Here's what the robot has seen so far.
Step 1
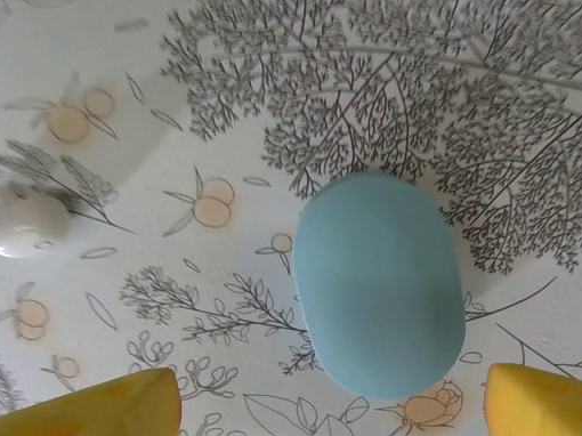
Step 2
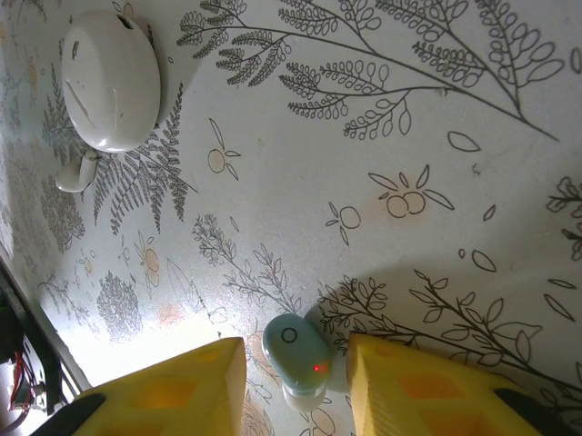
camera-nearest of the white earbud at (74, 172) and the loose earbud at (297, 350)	The loose earbud.
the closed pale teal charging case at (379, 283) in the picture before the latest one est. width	1.6in.
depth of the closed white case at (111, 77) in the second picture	4.6in.
